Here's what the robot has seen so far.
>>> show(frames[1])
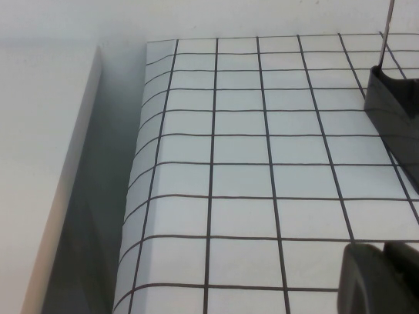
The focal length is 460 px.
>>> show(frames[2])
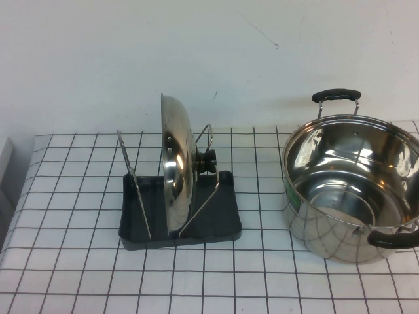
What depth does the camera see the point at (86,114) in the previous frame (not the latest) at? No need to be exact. about 47 cm
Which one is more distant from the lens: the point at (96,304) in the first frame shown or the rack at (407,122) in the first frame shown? the point at (96,304) in the first frame shown
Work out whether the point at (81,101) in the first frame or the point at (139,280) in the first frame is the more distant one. the point at (81,101) in the first frame
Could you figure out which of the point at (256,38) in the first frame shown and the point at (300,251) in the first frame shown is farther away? the point at (256,38) in the first frame shown
